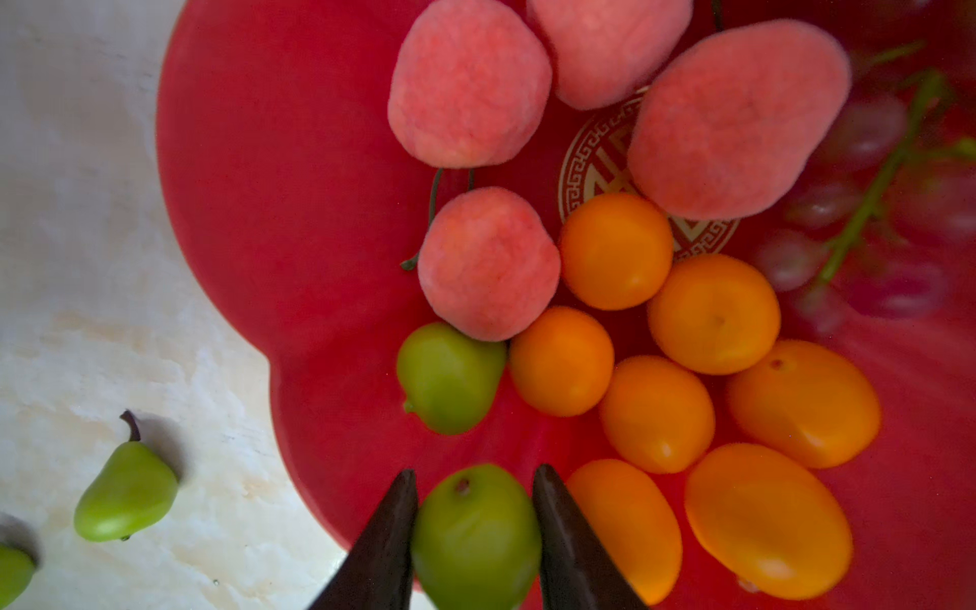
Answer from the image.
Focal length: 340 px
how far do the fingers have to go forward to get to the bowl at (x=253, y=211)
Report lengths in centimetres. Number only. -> 2.9
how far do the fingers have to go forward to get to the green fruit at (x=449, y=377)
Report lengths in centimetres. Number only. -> 1.4
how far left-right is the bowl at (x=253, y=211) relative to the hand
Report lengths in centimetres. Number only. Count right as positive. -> -5.8
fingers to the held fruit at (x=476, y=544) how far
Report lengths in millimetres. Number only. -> 20
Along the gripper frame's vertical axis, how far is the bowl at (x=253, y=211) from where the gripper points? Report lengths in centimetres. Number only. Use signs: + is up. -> 6.4
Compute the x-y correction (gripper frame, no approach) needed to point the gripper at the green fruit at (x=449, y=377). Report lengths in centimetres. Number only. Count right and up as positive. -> -0.7, 2.4
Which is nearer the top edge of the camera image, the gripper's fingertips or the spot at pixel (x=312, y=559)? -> The gripper's fingertips.
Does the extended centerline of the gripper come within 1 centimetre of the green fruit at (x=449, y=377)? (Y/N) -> N.
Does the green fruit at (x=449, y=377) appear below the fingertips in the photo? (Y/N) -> N.
